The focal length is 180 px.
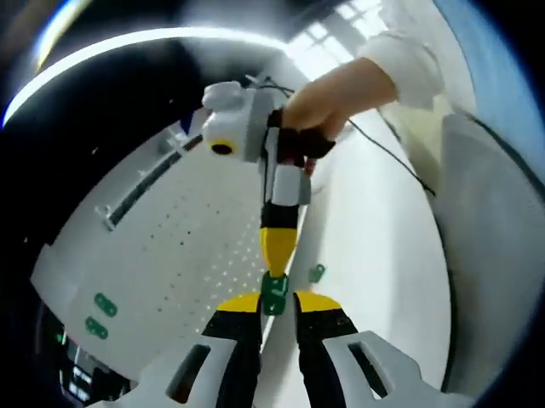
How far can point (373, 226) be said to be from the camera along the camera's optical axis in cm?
33.4

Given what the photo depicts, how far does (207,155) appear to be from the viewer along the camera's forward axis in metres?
0.404

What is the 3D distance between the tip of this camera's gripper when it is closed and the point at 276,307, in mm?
45

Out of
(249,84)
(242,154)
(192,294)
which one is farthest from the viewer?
(249,84)

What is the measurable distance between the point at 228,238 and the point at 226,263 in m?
0.053

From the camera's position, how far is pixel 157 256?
0.255 metres

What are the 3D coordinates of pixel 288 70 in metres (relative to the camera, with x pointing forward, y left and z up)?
(4.025, -0.371, 3.852)

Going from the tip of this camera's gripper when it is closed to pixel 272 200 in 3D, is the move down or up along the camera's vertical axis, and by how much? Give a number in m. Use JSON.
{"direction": "up", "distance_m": 0.056}

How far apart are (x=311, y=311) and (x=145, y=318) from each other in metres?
0.288

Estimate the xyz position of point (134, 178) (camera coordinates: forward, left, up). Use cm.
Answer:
(225.6, 226.5, 46.3)

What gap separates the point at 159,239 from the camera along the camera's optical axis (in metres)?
0.269

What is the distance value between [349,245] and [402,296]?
0.560 ft

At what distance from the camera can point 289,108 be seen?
0.501 ft

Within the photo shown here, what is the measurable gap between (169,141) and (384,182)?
278.1cm

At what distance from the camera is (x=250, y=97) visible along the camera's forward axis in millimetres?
148

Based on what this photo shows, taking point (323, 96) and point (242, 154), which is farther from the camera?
point (242, 154)

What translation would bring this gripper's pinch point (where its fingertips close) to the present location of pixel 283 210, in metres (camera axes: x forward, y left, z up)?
(0.021, -0.010, 0.048)

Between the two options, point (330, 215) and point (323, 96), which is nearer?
point (323, 96)

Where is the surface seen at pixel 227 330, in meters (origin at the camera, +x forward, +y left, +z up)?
(0.061, 0.020, -0.051)

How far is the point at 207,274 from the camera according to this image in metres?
0.307

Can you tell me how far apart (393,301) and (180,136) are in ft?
10.341

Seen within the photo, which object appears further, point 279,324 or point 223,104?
point 279,324

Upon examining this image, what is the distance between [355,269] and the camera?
30.1 centimetres

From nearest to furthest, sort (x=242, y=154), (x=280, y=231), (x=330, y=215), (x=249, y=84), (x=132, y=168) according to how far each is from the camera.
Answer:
(x=280, y=231) < (x=242, y=154) < (x=330, y=215) < (x=132, y=168) < (x=249, y=84)

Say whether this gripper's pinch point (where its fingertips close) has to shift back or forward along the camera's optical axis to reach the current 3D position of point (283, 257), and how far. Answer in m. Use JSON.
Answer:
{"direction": "forward", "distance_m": 0.025}

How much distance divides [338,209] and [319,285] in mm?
214

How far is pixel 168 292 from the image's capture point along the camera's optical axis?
9.59 inches
